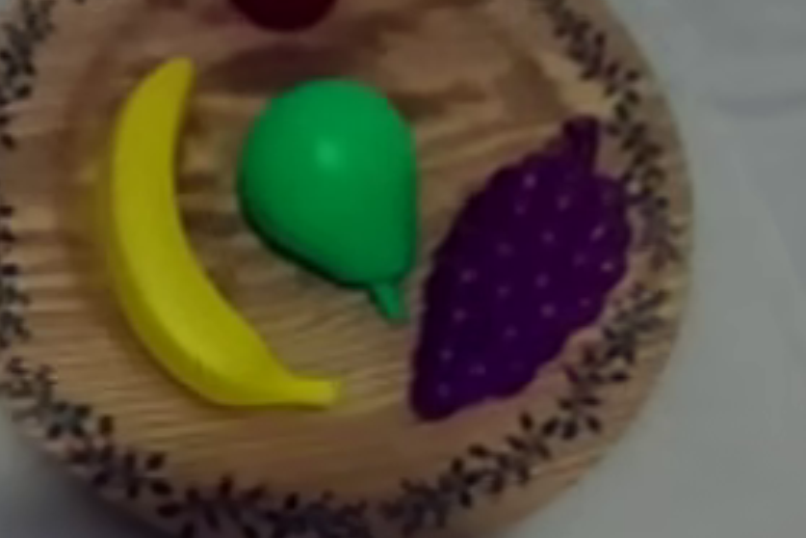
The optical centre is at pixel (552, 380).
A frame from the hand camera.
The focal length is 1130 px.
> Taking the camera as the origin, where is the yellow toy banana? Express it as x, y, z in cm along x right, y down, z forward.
(-11.8, -1.1, 37.1)
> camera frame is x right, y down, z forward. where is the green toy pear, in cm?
(-7.9, -7.5, 38.3)
